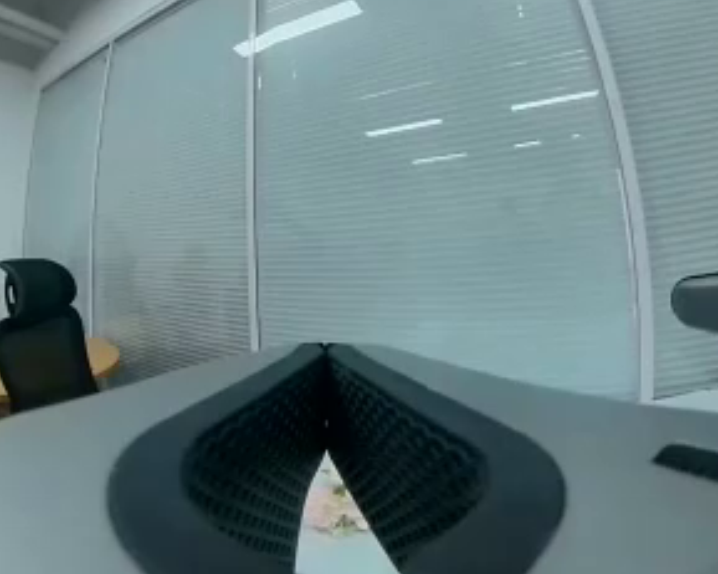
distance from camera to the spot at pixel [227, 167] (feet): 4.2
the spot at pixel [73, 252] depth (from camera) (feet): 6.0
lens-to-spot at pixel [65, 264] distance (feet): 6.2
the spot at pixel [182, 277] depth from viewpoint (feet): 4.7
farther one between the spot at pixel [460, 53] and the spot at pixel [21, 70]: spot at pixel [21, 70]
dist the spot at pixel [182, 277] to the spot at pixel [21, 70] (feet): 8.4
